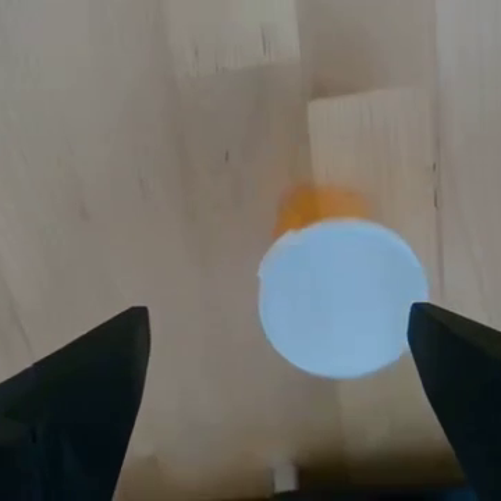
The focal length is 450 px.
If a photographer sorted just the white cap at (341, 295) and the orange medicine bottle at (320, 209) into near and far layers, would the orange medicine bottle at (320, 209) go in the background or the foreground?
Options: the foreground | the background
the background
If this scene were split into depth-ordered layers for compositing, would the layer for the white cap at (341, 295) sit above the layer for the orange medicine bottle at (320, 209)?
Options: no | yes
yes
